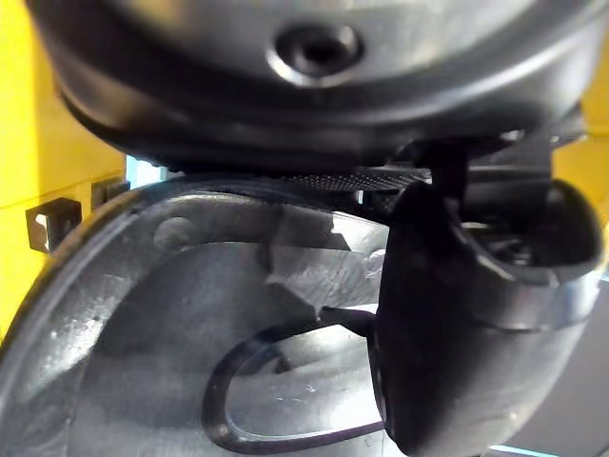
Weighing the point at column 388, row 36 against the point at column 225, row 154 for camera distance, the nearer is the point at column 388, row 36.
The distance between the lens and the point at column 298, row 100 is 46 mm.
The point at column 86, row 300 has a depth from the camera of 67 mm.
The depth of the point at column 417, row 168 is 63 mm.
